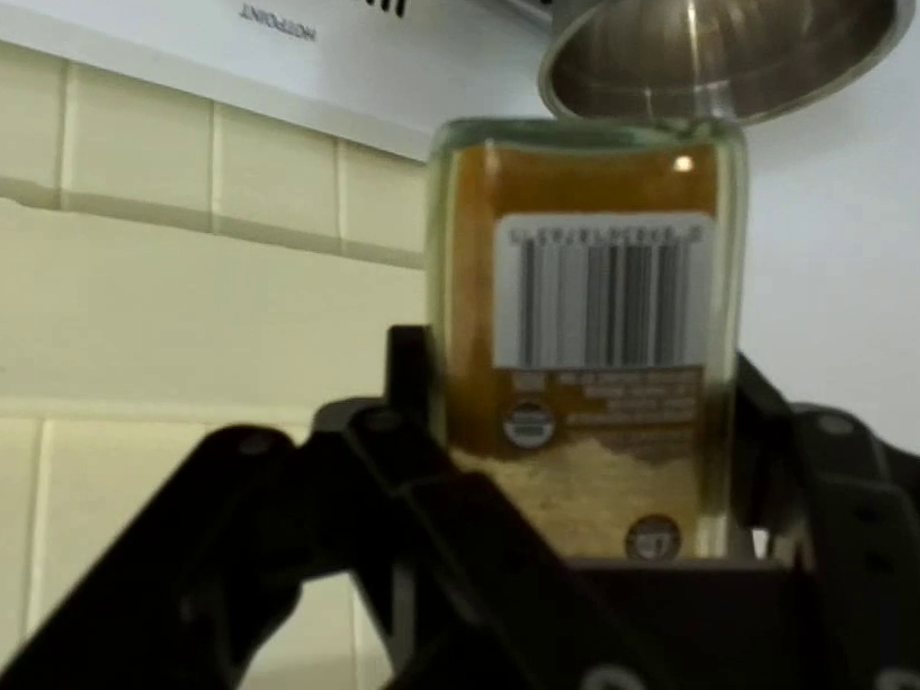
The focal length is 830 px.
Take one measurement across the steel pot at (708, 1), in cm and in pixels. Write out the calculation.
Actual size: about 15.8 cm
Endpoints: (553, 1), (913, 1)
Size in the image = 913 - 553 = 360 px
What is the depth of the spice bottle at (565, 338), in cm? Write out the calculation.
Actual size: about 5.0 cm
Endpoints: (434, 335), (735, 342)
Size in the image = sqrt((735 - 434)^2 + (342 - 335)^2) = 301 px
Distance from the camera = focal length * actual size / size in the image = 830 * 5.0 / 301 = 13.8 cm
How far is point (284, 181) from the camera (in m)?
0.494
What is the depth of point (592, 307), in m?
0.136
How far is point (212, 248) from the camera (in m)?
0.436
